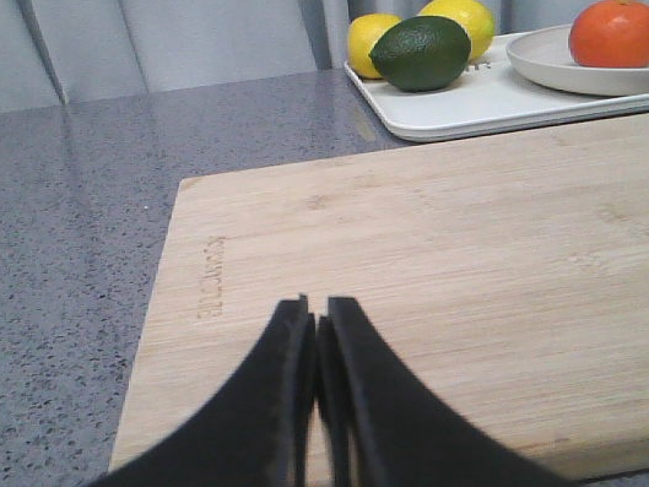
The point at x=93, y=348 — depth?
[a] 10.1 inches
[b] 17.3 inches
a
Tell me whether the point at x=384, y=27 is closer to the camera than the point at x=295, y=52.
[a] Yes
[b] No
a
How far apart, point to point, are the point at x=139, y=12 and the point at x=648, y=182?
[a] 40.3 inches
[b] 20.8 inches
b
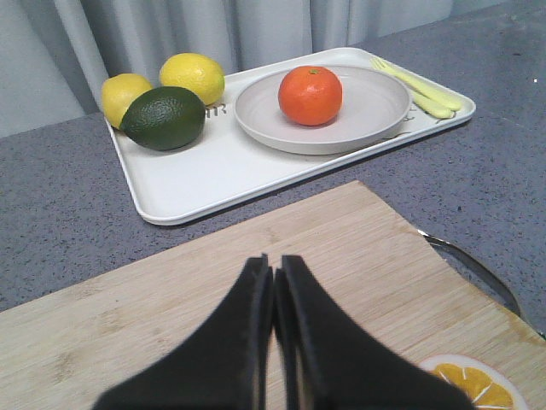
The point at x=386, y=338 — depth?
[a] 9.6 inches
[b] 0.9 inches
[c] 4.4 inches
[d] 2.0 inches
a
Tell me whether the point at x=479, y=25 is closer to the camera than the point at x=221, y=138.
[a] Yes
[b] No
b
How far apart, point to point, are the point at x=259, y=360 and the point at x=184, y=277?
[a] 8.9 inches
[b] 19.4 inches
[c] 41.9 inches
[d] 4.1 inches
a
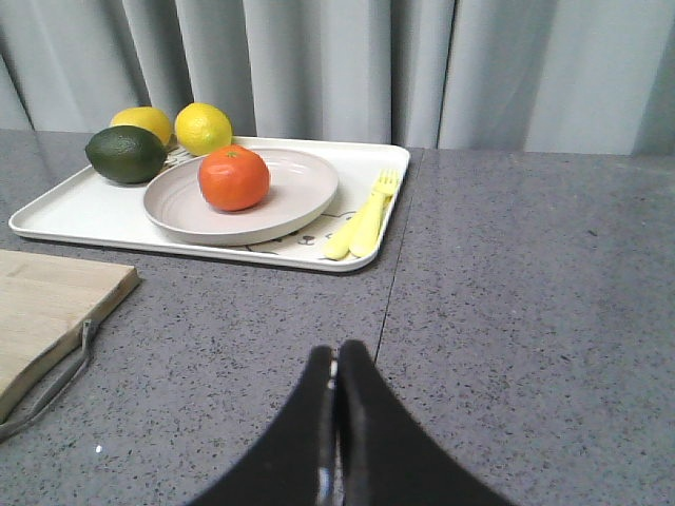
The point at x=560, y=417 — depth?
[a] 36.1 inches
[b] 25.1 inches
[c] 12.1 inches
[d] 17.4 inches
c
Tell me whether the point at x=94, y=359 is closer to the camera than the point at x=117, y=206.
[a] No
[b] Yes
b
How far apart, point to point, are the point at x=94, y=359 and the point at x=178, y=150?
[a] 64.1 inches
[b] 15.1 inches
[c] 31.1 inches
b
